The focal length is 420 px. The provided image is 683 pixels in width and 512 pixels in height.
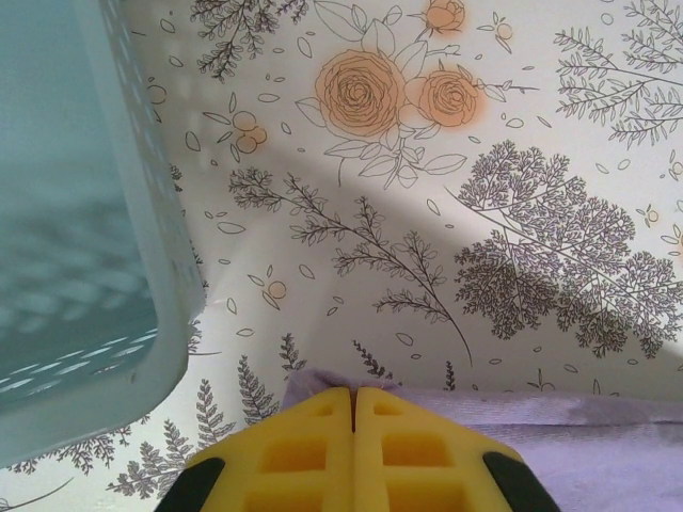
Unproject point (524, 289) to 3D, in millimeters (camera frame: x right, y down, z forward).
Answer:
(82, 15, 190)

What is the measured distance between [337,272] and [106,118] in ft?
0.35

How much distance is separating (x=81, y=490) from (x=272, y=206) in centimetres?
13.4

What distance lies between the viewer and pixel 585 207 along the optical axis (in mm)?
197

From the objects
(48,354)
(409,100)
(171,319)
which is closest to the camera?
(171,319)

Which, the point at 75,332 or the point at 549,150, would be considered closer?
the point at 75,332

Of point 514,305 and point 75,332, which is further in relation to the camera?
point 514,305

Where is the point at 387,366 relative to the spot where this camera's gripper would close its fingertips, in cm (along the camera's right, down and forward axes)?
(1.7, 1.3, 8.6)

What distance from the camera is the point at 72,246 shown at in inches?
6.36

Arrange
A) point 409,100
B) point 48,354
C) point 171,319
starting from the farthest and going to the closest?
point 409,100, point 48,354, point 171,319

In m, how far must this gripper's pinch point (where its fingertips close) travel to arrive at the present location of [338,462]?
0.03

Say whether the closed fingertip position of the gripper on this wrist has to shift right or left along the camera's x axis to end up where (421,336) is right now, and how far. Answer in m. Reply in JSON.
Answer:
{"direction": "right", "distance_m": 0.031}

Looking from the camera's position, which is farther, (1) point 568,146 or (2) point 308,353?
(1) point 568,146

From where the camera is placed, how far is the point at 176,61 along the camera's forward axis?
17.1cm

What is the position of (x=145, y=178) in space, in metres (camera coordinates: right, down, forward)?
(-0.043, -0.017, 0.089)

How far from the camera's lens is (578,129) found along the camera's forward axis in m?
0.20

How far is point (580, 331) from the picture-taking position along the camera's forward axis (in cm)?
19.4

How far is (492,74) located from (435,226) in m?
0.08

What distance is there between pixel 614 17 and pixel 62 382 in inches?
10.61

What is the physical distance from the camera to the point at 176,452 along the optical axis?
16.5 cm

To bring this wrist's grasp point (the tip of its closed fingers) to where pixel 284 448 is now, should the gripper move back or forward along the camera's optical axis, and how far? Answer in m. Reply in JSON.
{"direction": "back", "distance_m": 0.022}

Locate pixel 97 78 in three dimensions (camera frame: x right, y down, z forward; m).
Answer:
(-0.053, -0.038, 0.088)

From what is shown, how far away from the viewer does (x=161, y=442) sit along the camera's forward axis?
16.5cm

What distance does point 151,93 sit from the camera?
169mm

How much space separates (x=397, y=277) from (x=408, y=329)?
0.02 meters

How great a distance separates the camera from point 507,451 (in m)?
0.06

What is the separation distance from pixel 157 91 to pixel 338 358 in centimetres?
13.4
